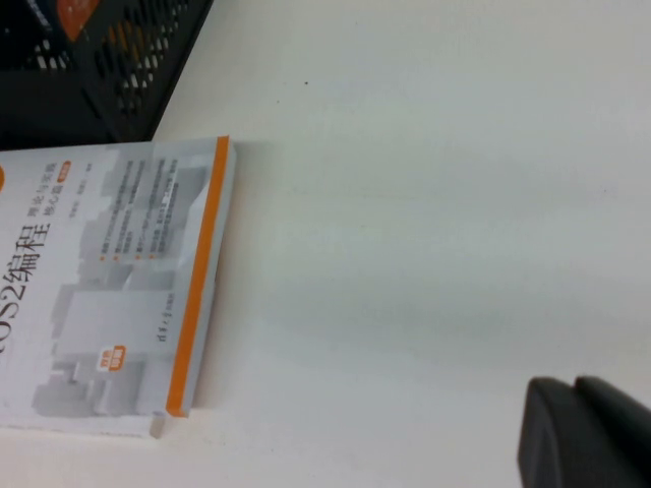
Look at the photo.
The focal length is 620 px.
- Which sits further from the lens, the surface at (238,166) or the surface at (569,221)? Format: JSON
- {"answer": "surface at (238,166)"}
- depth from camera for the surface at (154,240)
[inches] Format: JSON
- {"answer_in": 14.4}
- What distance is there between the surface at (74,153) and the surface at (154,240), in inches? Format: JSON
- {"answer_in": 4.0}
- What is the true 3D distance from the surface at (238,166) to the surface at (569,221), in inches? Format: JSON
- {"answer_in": 8.5}
